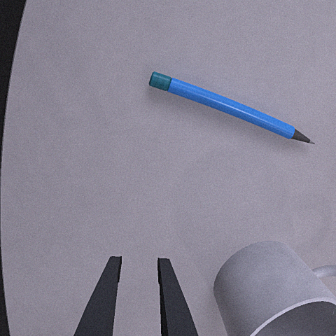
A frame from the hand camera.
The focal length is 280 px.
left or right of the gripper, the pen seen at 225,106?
Right.
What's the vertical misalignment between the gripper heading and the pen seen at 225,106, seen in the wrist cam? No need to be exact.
Up: 0.07m.
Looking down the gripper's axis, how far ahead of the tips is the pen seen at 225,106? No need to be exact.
Around 0.06m.
